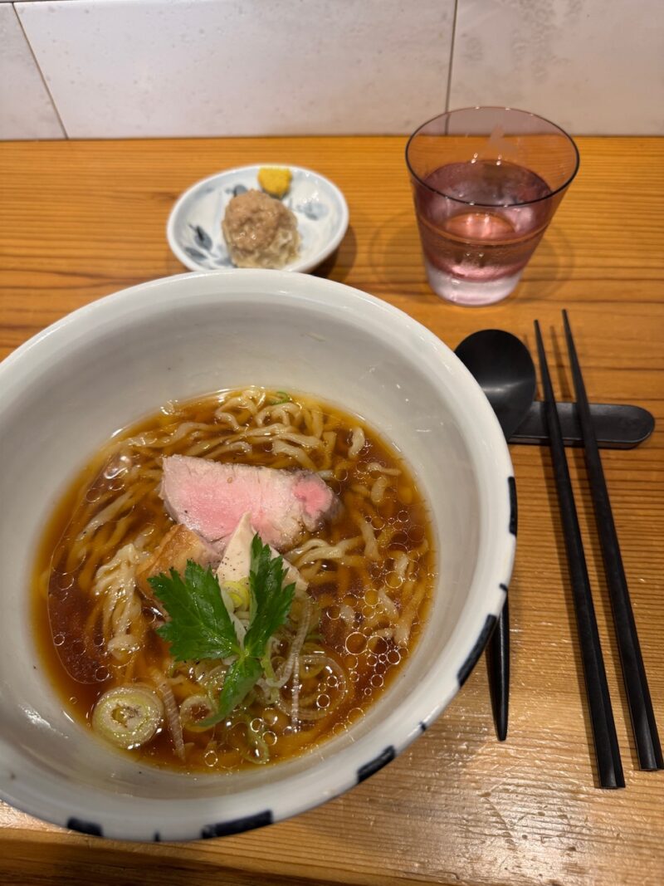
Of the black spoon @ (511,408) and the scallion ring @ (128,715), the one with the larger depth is the black spoon.
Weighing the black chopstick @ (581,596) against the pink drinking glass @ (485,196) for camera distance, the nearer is the black chopstick.
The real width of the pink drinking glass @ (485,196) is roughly 10 centimeters.
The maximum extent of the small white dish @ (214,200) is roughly 10 centimeters.
